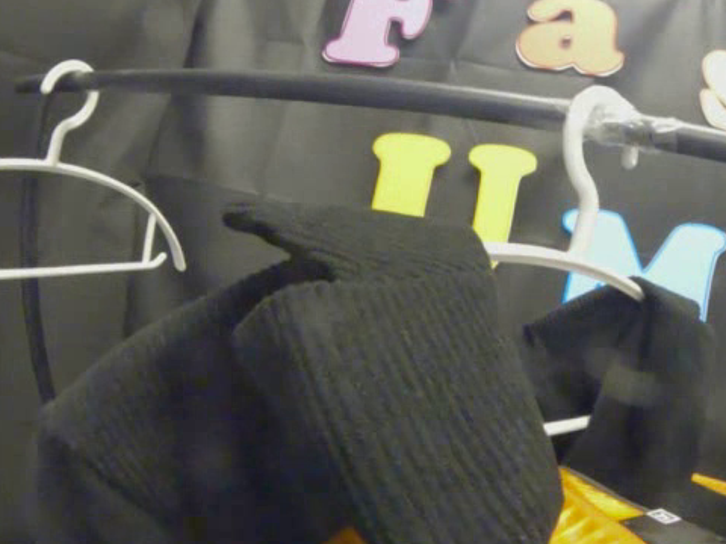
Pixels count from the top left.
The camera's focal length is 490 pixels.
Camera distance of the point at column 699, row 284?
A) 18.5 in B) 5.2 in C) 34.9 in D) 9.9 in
C) 34.9 in
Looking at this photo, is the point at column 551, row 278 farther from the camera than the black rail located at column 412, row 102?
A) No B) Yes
B) Yes
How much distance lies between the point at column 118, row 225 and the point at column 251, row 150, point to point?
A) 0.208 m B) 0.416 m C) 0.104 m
B) 0.416 m
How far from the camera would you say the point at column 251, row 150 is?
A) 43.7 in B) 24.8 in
A) 43.7 in
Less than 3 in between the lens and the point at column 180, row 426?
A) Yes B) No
B) No
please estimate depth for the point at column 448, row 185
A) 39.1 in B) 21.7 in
A) 39.1 in
